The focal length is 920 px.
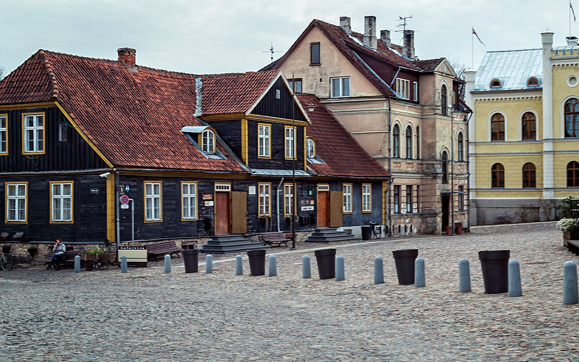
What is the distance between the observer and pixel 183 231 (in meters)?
37.1

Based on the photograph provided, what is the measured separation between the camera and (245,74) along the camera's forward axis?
44052 millimetres

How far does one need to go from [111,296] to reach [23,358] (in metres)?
9.95

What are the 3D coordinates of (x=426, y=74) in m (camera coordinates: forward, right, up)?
(55.08, 8.25, 6.42)

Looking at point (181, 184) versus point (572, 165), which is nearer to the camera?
point (181, 184)

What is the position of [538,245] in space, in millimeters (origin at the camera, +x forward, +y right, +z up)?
(33714, 9221, -2379)

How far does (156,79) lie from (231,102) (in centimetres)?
368

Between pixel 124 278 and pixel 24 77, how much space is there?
12246mm

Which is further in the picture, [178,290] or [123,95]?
[123,95]

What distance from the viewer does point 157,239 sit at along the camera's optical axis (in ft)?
118

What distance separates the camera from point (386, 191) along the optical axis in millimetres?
51587

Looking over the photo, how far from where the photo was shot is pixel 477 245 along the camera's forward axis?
36.8m

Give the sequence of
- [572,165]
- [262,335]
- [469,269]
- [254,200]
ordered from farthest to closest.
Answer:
1. [572,165]
2. [254,200]
3. [469,269]
4. [262,335]

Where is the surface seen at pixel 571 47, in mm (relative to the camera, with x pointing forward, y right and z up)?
(63484, 19765, 9407)

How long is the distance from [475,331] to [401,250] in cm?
730

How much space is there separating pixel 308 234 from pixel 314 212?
1.30m

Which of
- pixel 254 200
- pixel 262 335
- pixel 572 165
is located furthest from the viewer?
pixel 572 165

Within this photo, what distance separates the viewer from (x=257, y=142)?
41.8m

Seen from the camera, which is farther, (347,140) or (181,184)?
(347,140)

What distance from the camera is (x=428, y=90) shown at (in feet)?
181

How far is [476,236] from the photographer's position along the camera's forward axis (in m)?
46.9

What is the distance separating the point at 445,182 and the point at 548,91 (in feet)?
37.6

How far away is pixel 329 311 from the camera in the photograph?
17906 millimetres
